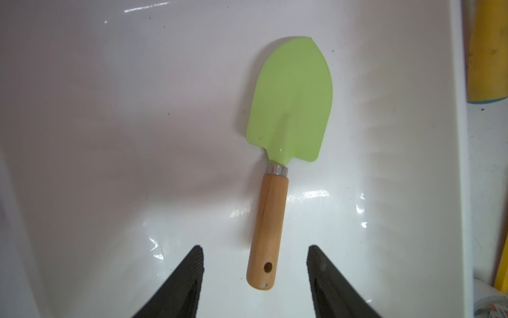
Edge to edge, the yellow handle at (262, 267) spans 0.8 inches.
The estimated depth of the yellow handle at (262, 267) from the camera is 5.3 inches.
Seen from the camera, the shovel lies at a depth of 5.7 inches.
